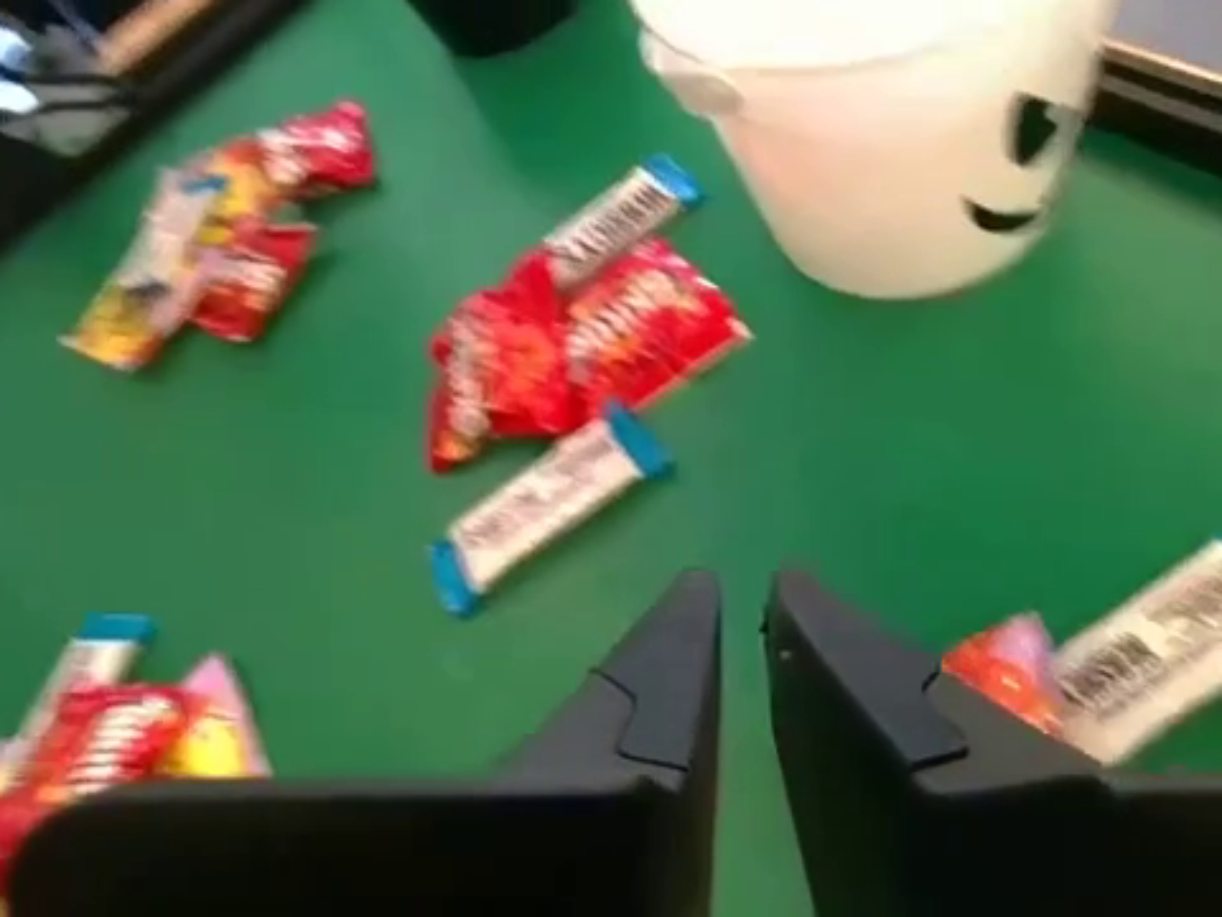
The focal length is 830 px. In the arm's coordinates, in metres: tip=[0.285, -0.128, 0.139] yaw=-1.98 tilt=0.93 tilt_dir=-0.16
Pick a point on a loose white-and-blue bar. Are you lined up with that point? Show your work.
Loose white-and-blue bar: at (551, 508)
Where the gripper would land if lowered straight down: (880, 784)
Error right in the image ≈ -0.103 m
Error up in the image ≈ 0.097 m
Image right, in the arm's axes = (cos(yaw), sin(yaw)) = (cos(-1.98), sin(-1.98)) = (-0.398, -0.917)
Image up, in the arm's axes = (-sin(yaw), cos(yaw)) = (0.917, -0.398)
Move = error right × image right + error up × image up = -0.103 × (-0.398, -0.917) + 0.097 × (0.917, -0.398) = (0.130, 0.056) m
New position = tip + move = (0.285, -0.128) + (0.130, 0.056) = (0.415, -0.072) m
Distance to move = √(0.130² + 0.056²) = 0.142 m
Lined up (within 0.02 m)? 0.142 ≥ 0.02, so no
